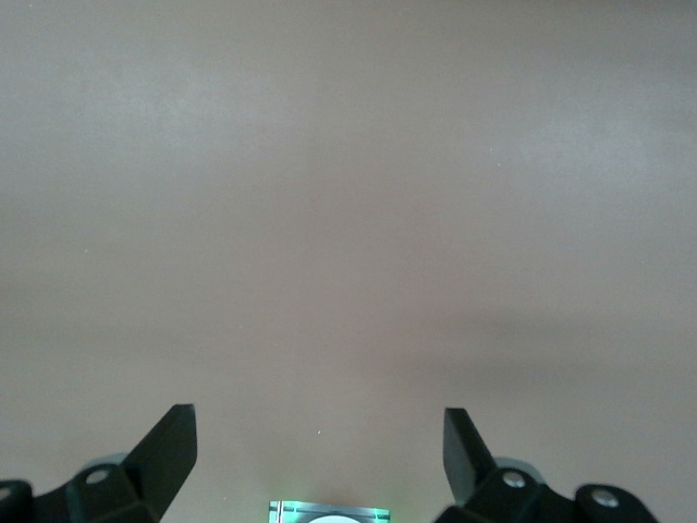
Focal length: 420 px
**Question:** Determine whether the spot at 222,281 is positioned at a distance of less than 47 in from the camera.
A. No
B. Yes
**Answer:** B

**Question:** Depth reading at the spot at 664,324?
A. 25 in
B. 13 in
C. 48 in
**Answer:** A

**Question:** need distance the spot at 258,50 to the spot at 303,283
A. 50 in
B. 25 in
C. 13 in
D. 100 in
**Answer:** C

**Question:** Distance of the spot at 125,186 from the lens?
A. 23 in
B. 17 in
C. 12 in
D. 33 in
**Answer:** A

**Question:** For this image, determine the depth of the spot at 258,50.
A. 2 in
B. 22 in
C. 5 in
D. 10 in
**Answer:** B

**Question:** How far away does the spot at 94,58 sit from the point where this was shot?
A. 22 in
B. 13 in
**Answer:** A

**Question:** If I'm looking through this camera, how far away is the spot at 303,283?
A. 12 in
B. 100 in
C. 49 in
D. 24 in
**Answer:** D

